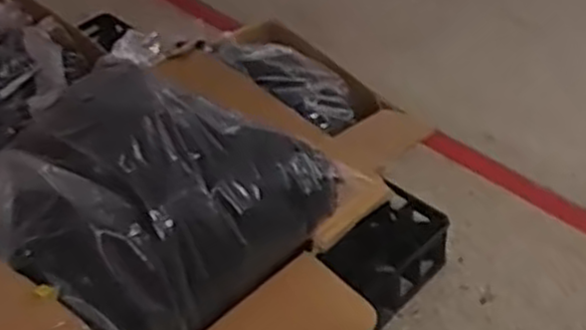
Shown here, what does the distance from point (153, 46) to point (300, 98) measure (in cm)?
30.3

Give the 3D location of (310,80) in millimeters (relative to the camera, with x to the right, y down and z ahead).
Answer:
(35, -159, 1489)

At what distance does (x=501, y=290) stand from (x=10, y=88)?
104.1cm

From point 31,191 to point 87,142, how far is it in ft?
0.323

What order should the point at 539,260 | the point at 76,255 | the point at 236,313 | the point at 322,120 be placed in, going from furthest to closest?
the point at 539,260 > the point at 322,120 > the point at 236,313 > the point at 76,255

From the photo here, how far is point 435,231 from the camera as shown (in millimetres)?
1446

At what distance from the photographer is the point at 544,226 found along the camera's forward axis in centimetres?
158.1

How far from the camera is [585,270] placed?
1.510m

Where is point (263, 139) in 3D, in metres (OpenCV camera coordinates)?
(-0.040, -0.035, 1.094)

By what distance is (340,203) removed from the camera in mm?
1153

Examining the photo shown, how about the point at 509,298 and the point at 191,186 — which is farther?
the point at 509,298

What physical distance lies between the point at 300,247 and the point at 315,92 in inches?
16.18

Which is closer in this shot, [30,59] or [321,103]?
[321,103]

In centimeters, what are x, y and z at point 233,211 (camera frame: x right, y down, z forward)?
(-7.7, 6.2, 104.0)

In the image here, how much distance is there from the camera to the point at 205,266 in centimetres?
105.8

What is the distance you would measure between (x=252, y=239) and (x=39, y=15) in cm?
89.4

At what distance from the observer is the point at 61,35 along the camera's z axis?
1.645 m

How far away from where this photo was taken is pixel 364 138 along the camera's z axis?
4.466 ft

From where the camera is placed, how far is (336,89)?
148.3 centimetres

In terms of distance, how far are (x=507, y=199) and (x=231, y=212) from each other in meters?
0.807

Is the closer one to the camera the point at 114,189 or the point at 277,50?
the point at 114,189

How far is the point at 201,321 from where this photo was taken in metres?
1.067

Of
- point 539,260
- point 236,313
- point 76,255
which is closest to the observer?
point 76,255
